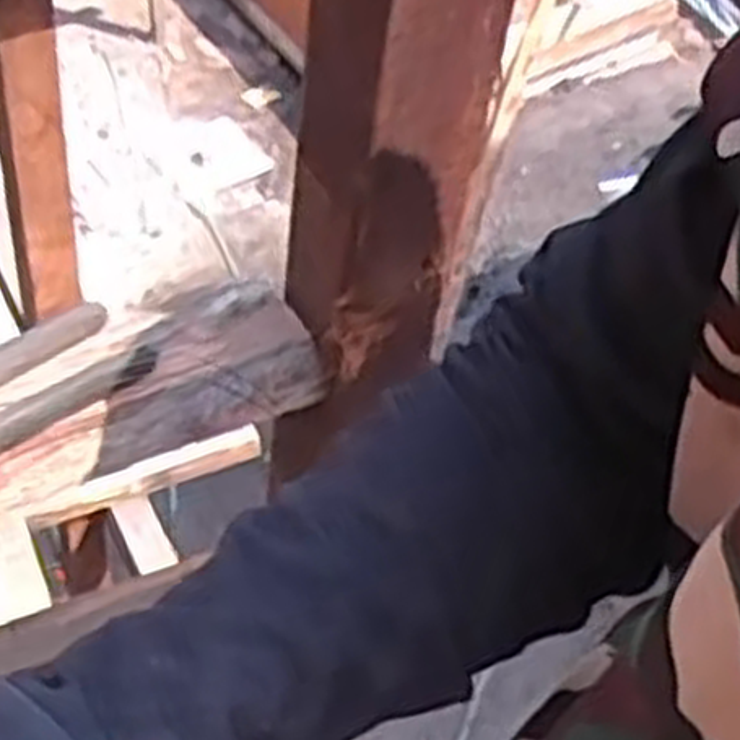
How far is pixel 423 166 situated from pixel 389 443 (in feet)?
0.484

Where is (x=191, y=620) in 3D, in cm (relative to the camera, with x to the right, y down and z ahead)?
(-4.9, 6.8, 34.7)

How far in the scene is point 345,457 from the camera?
387 mm

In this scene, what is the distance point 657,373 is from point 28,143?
936 mm

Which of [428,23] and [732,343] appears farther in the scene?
[428,23]

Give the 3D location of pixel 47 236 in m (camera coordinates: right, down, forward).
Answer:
(-0.317, -0.130, 1.272)

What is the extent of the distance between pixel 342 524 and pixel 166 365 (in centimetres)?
21.8

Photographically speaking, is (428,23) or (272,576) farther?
(428,23)

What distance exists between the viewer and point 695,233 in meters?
0.344

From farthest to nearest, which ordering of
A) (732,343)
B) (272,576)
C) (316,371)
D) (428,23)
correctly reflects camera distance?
(316,371), (428,23), (272,576), (732,343)

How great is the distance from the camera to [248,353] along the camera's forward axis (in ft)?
1.900

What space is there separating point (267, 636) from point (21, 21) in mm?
843

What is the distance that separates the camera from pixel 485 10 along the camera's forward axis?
0.451m

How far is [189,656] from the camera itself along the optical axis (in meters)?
0.341

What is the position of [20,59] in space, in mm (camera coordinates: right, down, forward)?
(-294, -258, 1099)

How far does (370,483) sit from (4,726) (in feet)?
0.407

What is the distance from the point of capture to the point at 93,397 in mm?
554

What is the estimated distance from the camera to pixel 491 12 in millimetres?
453

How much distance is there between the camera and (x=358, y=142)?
20.37 inches

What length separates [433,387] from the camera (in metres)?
0.396

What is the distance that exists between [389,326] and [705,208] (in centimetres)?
23.6

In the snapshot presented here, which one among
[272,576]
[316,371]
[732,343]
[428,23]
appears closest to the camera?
[732,343]
